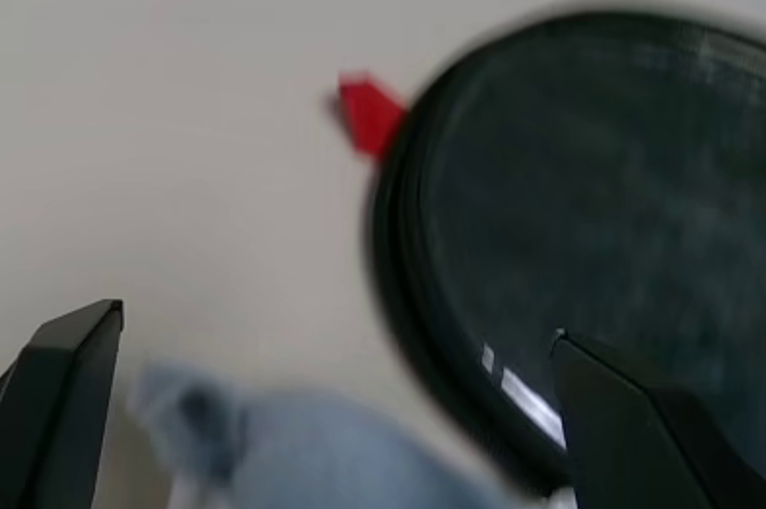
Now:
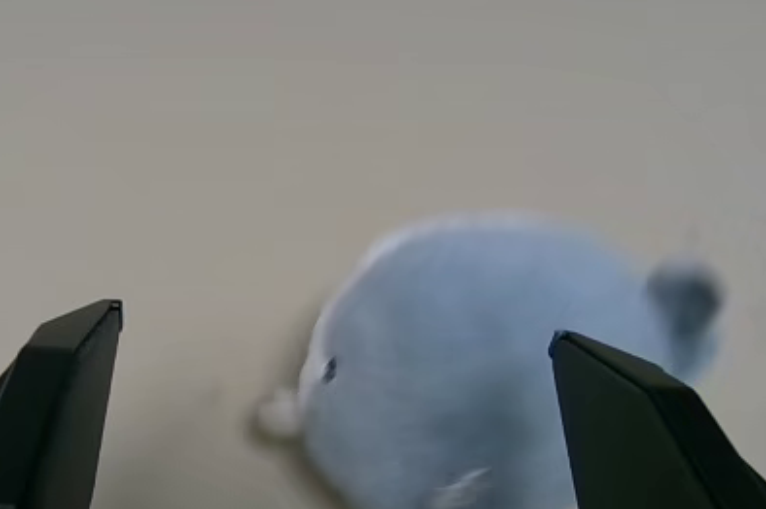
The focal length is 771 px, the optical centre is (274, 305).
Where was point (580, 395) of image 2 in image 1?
on the gripper
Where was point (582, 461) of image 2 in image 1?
on the gripper
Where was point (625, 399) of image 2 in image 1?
on the gripper
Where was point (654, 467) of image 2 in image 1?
on the gripper
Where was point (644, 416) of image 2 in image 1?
on the gripper
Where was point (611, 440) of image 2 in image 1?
on the gripper
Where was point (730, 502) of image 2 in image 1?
on the gripper
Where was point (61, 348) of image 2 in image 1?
on the gripper
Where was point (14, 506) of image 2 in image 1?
on the gripper
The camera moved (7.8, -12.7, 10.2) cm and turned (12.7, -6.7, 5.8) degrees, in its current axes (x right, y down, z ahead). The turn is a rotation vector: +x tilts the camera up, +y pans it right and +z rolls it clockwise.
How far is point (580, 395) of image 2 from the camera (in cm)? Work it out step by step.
Match in image 1: it moves with the camera, so can't triangulate
Depth by eye ≈ 11.6 cm
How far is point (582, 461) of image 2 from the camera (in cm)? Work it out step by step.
Match in image 1: it moves with the camera, so can't triangulate
Depth by eye ≈ 11.4 cm
